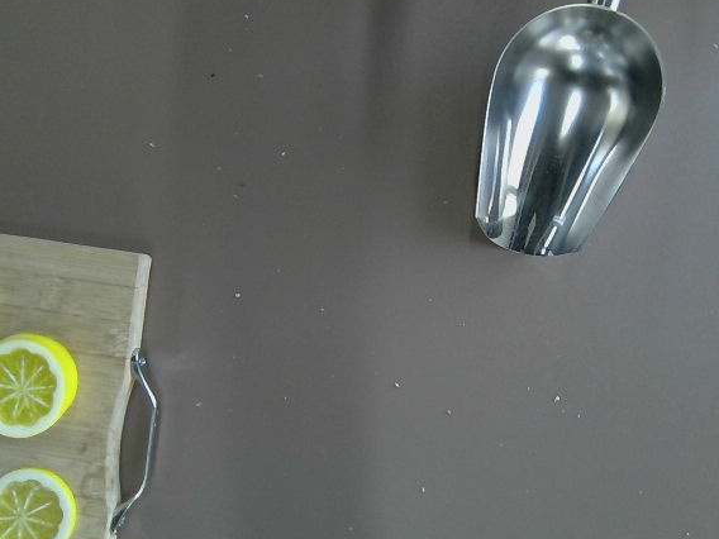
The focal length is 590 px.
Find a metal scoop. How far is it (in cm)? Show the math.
Pixel: (577, 81)
Opposite edges: (501, 59), (647, 132)
Size in the image = sqrt((647 - 501)^2 + (132 - 59)^2) = 163 px
Physical size: about 9.5 cm
Depth = focal length * physical size / size in the image = 590 * 9.5 / 163 = 34.4 cm
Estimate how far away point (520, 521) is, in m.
0.377
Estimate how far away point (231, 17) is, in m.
0.379
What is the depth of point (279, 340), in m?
0.379
